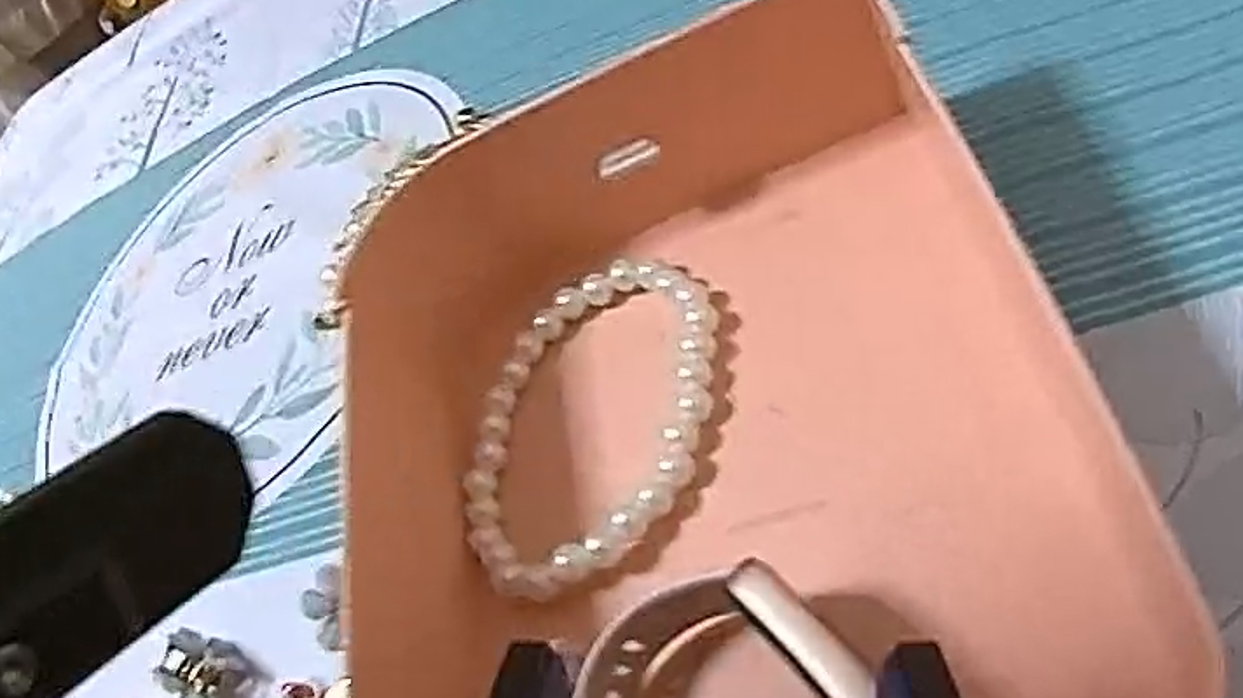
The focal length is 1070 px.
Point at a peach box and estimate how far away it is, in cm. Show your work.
Location: (913, 440)
Edge pixels: (346, 390), (1098, 390)
Span in the image = 1098 - 346 = 752 px
True span ≈ 14.5 cm
Depth = focal length × true span / span in the image = 1070 × 14.5 / 752 = 20.6 cm
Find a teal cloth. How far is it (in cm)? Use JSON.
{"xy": [1167, 93], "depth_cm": 22.1}
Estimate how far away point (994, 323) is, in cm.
20.5
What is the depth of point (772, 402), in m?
0.216
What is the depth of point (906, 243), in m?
0.224
